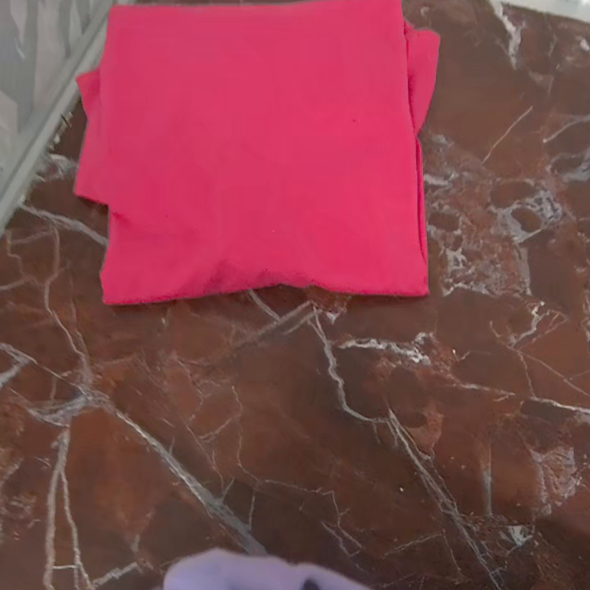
What's the minimum gripper opening that fits around the folded magenta t-shirt @ (255, 145)? (Unit: metres)
Answer: 0.230
